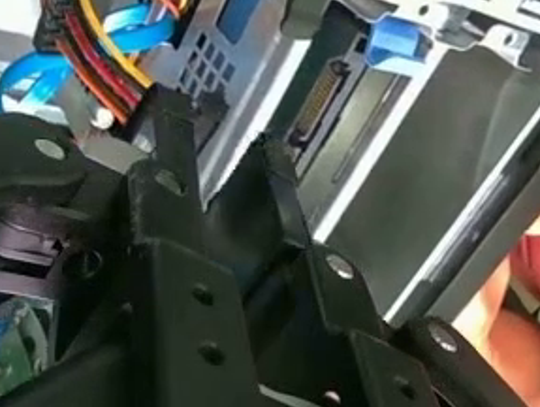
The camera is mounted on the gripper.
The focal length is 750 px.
For the surface at <461, 374> and the surface at <409, 31>, whose distance to the camera is larger? Answer in a sentence.
Between the surface at <461, 374> and the surface at <409, 31>, the greater distance from the camera belongs to the surface at <409, 31>.
Say the depth of the surface at <298, 211>. Answer in inches. A rough figure will do. Answer in a sentence.
The distance from the camera to the surface at <298, 211> is 5 inches.
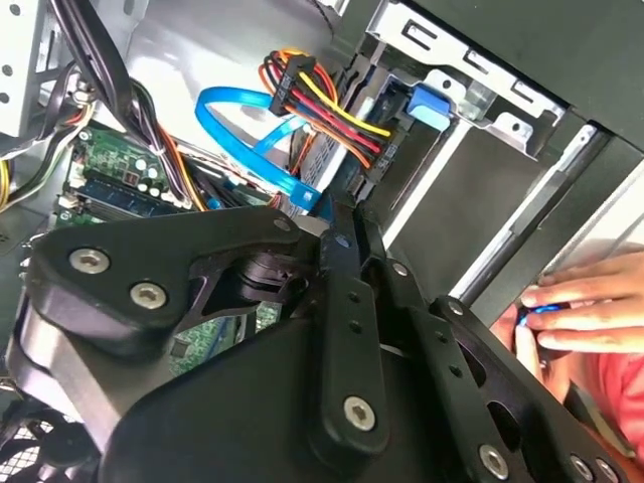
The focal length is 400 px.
For the surface at <25, 173> and the surface at <329, 239>, whose distance to the camera is larger? Answer in a sentence.
Between the surface at <25, 173> and the surface at <329, 239>, the greater distance from the camera belongs to the surface at <25, 173>.
Say the depth of the surface at <498, 174>. Answer in inches. A rough figure will do. Answer in a sentence.
The distance from the camera to the surface at <498, 174> is 9 inches.
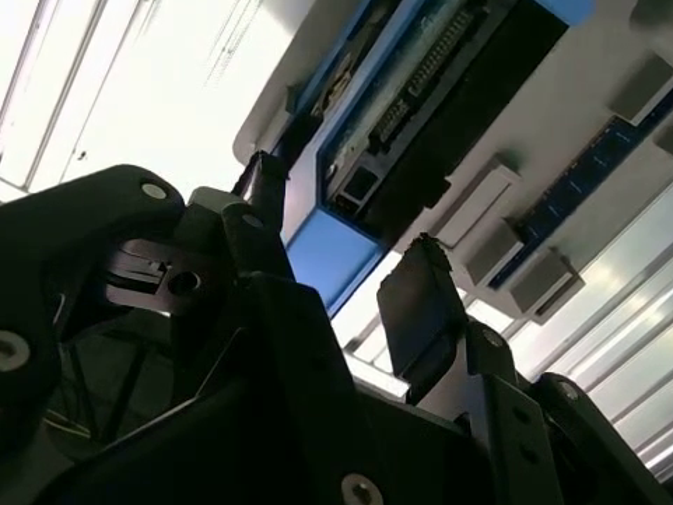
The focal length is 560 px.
For the surface at <337, 183> and the surface at <663, 141>, whose distance to the camera is larger? Answer in a sentence.
Between the surface at <337, 183> and the surface at <663, 141>, the greater distance from the camera belongs to the surface at <663, 141>.
Say the depth of the surface at <265, 344>. Answer in inches. A rough figure will do. Answer in a sentence.
The distance from the camera to the surface at <265, 344> is 3 inches.
